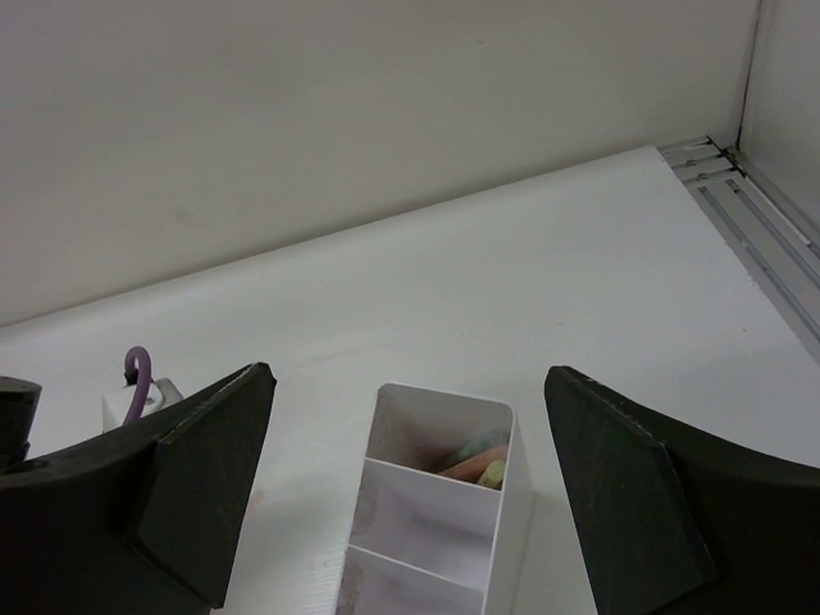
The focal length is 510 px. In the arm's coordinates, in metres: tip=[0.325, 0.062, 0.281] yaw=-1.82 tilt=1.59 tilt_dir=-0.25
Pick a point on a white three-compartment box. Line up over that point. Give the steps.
White three-compartment box: at (513, 538)
Spot straight below the gripper: (526, 595)
Error right in the image ~ 0.001 m
Error up in the image ~ 0.023 m
Image right, in the arm's axes = (cos(yaw), sin(yaw)) = (cos(-1.82), sin(-1.82)) = (-0.247, -0.969)
Image up, in the arm's axes = (-sin(yaw), cos(yaw)) = (0.969, -0.247)
Move = error right * image right + error up * image up = 0.001 * (-0.247, -0.969) + 0.023 * (0.969, -0.247) = (0.022, -0.007) m
Goal = tip + move = (0.325, 0.062) + (0.022, -0.007) = (0.347, 0.055) m
Length of the move = sqrt(0.022**2 + (-0.007)**2) = 0.023 m
Lined up before the move (within 0.02 m)? 0.023 >= 0.02, so no
